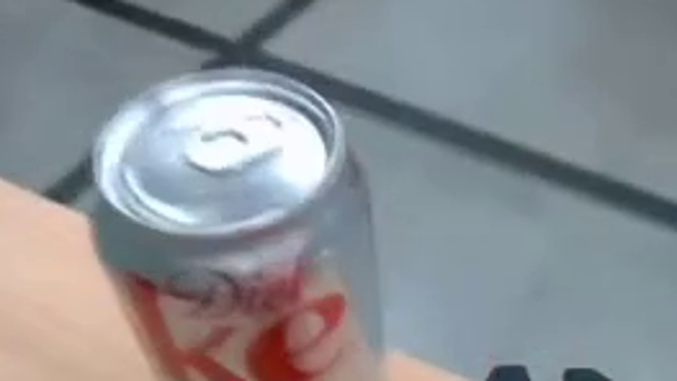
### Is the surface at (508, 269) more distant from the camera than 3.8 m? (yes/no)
no

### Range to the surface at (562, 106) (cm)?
approx. 189.2 cm

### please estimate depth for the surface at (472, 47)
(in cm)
approx. 207.4 cm

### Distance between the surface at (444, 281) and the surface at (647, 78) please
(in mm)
approx. 787 mm

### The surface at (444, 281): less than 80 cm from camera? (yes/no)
no

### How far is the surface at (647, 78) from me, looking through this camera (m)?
approx. 1.939 m

